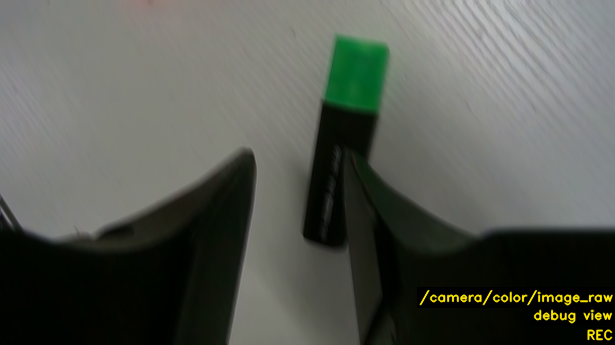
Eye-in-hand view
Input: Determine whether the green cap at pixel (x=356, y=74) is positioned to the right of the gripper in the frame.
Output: yes
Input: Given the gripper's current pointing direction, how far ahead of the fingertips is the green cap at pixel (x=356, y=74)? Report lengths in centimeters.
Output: 5.2 centimetres
